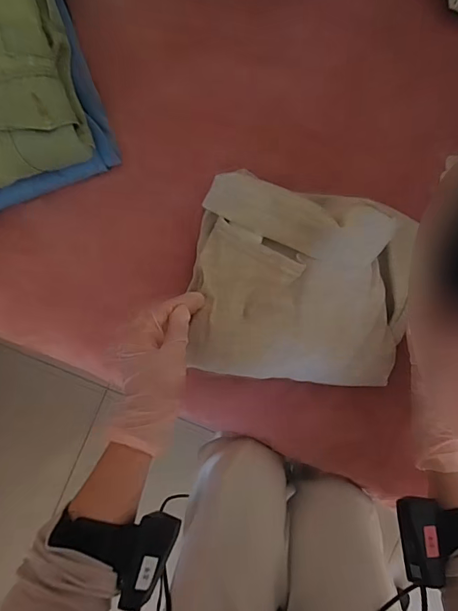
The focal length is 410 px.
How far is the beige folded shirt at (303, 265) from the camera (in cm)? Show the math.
Opposite edges: (191, 277), (409, 277)
Physical size ≈ 24.7 cm
Size in the image = 409 - 191 = 218 px
Depth = focal length × physical size / size in the image = 410 × 24.7 / 218 = 46.5 cm
